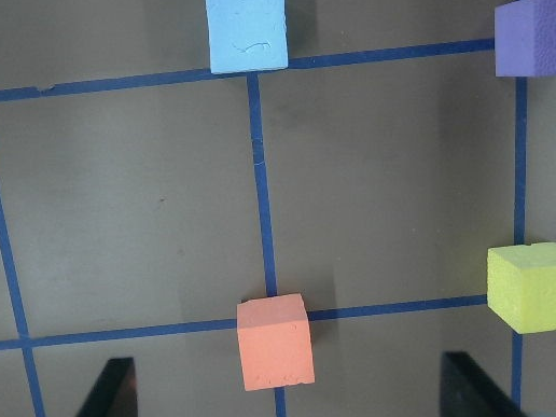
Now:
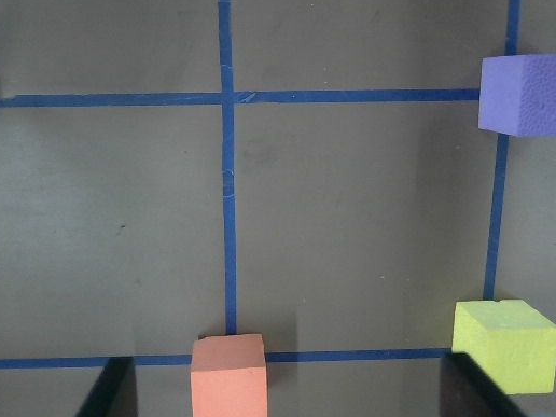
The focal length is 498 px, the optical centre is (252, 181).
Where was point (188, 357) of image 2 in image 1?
[233, 321]
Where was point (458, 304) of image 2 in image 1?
[490, 250]
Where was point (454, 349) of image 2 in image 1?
[489, 294]
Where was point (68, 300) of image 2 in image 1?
[116, 274]
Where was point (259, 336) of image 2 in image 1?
[298, 296]
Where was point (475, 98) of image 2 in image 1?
[491, 47]
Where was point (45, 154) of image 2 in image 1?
[85, 137]
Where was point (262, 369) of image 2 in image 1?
[305, 322]
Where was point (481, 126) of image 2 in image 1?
[498, 74]
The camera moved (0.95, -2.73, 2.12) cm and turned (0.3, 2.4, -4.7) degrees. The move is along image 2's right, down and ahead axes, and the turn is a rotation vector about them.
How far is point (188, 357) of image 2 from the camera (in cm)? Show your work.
Same point in image 1: (233, 321)
Lens distortion: small
With the camera's turn undone = (233, 321) rotated by (-0.3, -2.4, 4.7) degrees = (200, 321)
Parallax in y = 321 − 357 = -36 px
Pixels from centre = 321 − 181 = 140 px
Depth = (focal length × move down − pixels from centre × move ahead) ÷ parallax = (498 × (-2.73) − 140 × 2.12) ÷ (-36) = (-1359.54 − 296.8) ÷ (-36) = -1656.34 ÷ (-36) = 46.0 cm
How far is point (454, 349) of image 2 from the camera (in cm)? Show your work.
Same point in image 1: (489, 294)
Lens distortion: small
With the camera's turn undone = (489, 294) rotated by (-0.3, -2.4, 4.7) degrees = (454, 313)
Parallax in y = 313 − 349 = -36 px
Pixels from centre = 313 − 181 = 132 px
Depth = (focal length × move down − pixels from centre × move ahead) ÷ parallax = (498 × (-2.73) − 132 × 2.12) ÷ (-36) = (-1359.54 − 279.84) ÷ (-36) = -1639.38 ÷ (-36) = 45.5 cm
